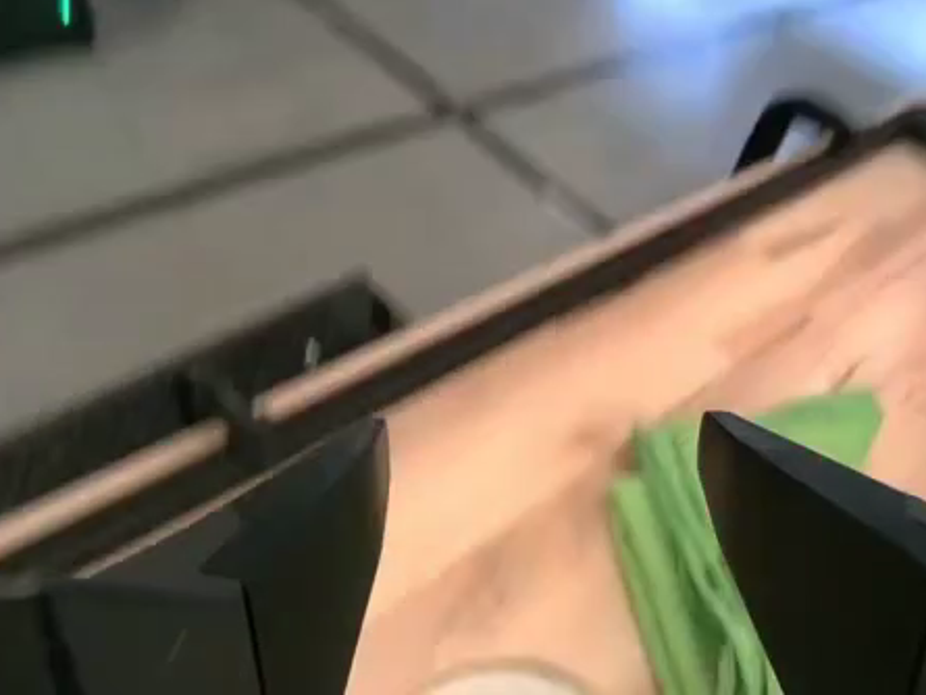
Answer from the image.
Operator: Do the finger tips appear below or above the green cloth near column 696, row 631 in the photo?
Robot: Above
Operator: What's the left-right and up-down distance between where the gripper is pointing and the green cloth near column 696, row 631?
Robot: Right 93 mm and down 191 mm
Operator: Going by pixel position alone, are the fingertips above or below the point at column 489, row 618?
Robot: Above
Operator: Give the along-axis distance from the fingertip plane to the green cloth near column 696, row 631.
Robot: ~155 mm
